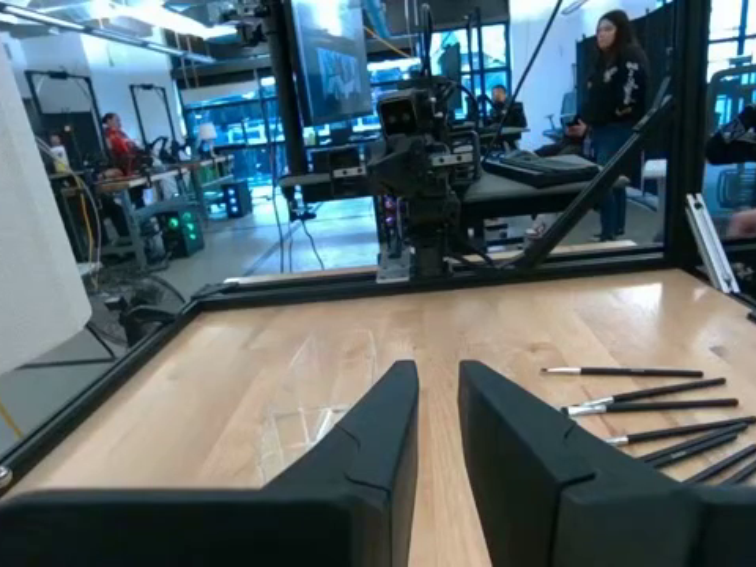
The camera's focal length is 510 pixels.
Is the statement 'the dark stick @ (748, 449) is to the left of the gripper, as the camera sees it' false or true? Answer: false
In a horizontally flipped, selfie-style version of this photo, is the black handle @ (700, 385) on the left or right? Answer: left
